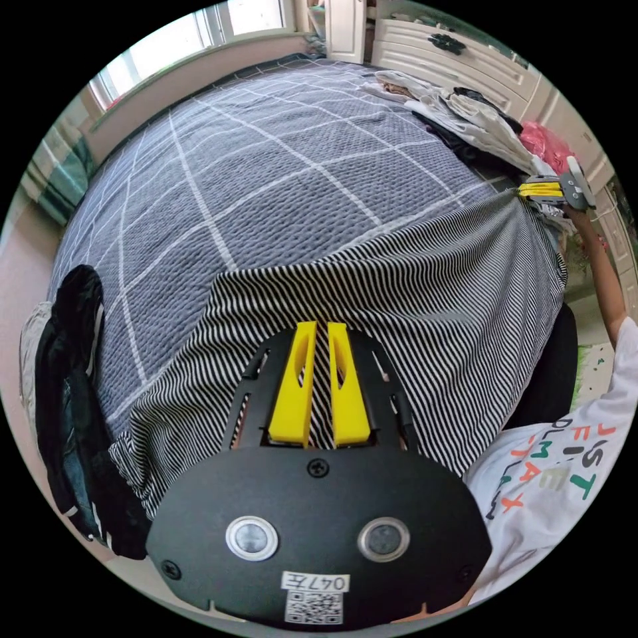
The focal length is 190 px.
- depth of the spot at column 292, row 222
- Its depth is about 8.7 in.
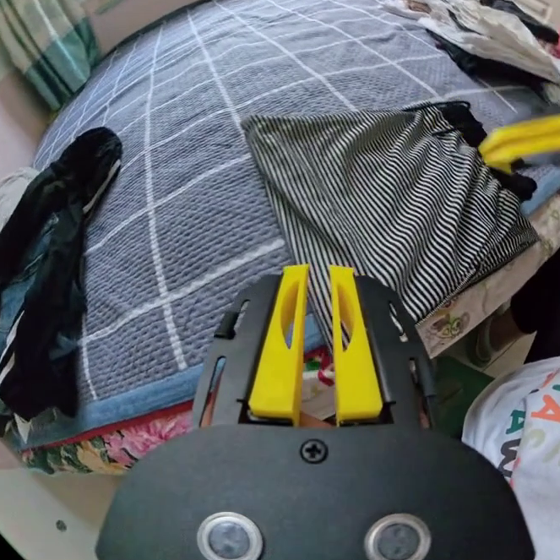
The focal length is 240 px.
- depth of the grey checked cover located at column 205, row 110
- Its depth is about 15.9 in.
